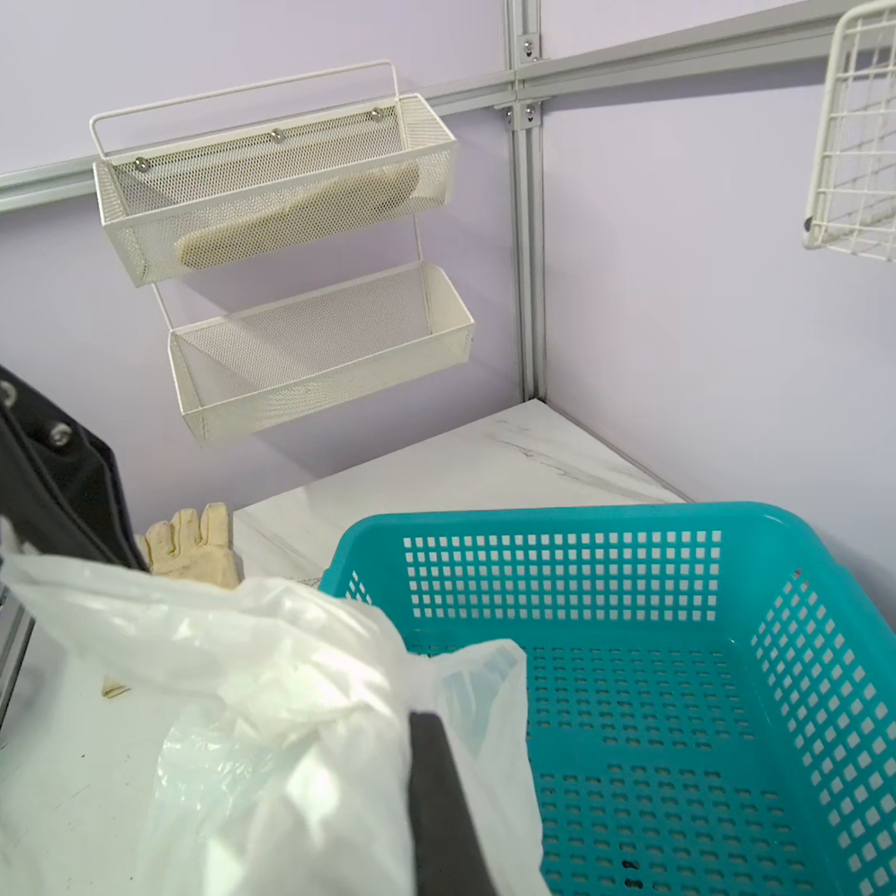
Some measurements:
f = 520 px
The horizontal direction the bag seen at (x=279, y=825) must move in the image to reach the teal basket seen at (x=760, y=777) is right.
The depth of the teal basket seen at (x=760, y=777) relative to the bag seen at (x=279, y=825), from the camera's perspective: farther.
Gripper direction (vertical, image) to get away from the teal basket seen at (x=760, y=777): up.
